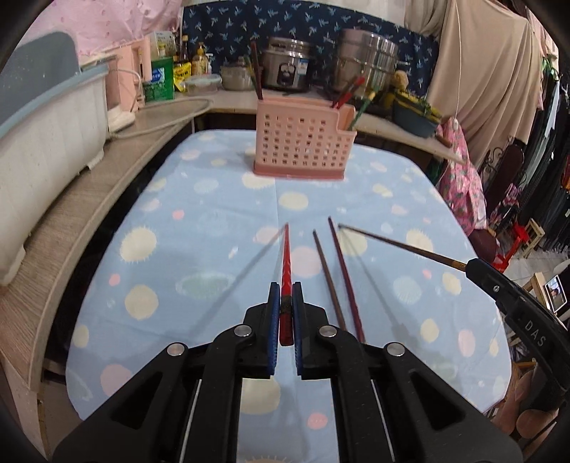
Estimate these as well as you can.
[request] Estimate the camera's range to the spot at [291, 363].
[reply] 0.194 m
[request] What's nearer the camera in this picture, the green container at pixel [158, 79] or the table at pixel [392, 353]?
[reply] The table
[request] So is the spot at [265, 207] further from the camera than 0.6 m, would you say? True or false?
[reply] False
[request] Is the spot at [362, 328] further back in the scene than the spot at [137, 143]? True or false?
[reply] False
